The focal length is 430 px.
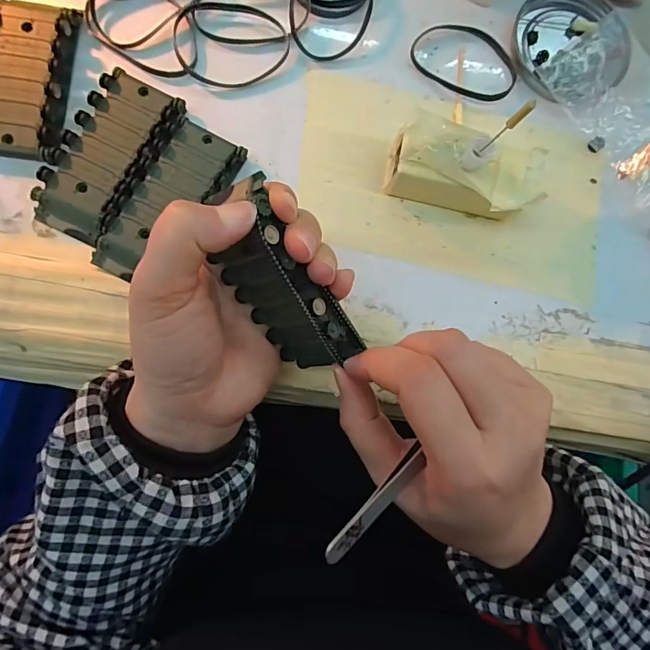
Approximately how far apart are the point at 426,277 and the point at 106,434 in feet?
0.614

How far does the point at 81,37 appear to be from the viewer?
0.255m

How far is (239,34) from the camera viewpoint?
0.870 feet

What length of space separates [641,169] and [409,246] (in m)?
0.163

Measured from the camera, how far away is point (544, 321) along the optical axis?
0.262 m

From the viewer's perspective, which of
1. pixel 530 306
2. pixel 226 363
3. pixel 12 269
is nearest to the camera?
pixel 226 363

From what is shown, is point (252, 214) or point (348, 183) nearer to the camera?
point (252, 214)

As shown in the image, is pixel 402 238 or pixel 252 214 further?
pixel 402 238

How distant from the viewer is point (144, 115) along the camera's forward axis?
0.804 feet

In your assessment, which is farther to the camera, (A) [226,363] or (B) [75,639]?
(B) [75,639]

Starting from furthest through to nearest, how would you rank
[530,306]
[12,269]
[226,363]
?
1. [530,306]
2. [12,269]
3. [226,363]

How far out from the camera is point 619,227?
26.8 cm

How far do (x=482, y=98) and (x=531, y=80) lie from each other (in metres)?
0.036

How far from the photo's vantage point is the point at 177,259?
15.7 centimetres

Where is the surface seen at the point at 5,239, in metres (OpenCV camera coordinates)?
(-0.175, -0.048, 0.243)

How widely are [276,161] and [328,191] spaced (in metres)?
0.037

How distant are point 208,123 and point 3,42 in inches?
4.57

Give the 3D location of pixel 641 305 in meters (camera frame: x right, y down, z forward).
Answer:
(0.203, -0.013, 0.269)

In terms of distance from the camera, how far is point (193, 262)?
0.163 m

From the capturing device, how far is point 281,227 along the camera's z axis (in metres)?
0.179

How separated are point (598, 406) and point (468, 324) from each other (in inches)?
3.67

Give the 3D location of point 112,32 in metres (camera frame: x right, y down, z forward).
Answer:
(-0.128, -0.177, 0.259)

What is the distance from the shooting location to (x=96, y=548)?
217 millimetres
